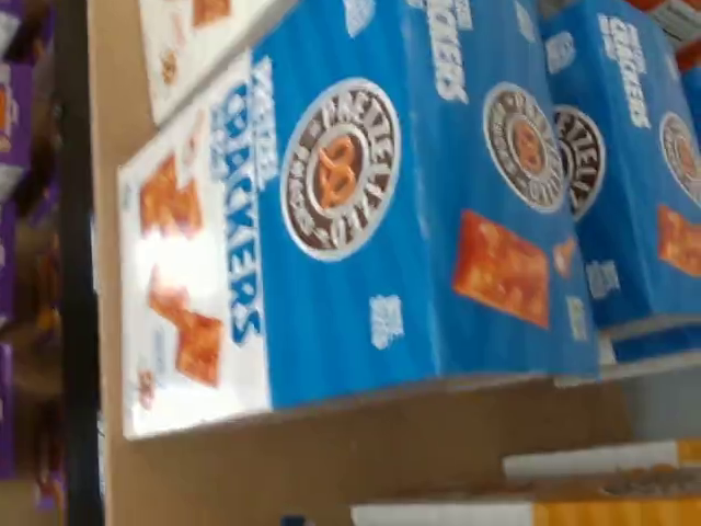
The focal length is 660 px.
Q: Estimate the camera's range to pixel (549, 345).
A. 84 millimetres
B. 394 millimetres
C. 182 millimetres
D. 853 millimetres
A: C
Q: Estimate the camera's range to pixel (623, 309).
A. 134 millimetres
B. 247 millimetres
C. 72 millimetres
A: B
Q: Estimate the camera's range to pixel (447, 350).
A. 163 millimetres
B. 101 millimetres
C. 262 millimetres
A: A
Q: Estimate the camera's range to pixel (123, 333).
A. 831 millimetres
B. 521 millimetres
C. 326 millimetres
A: C
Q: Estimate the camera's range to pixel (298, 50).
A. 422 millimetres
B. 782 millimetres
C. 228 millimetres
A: C
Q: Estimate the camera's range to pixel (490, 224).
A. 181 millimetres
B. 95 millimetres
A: A
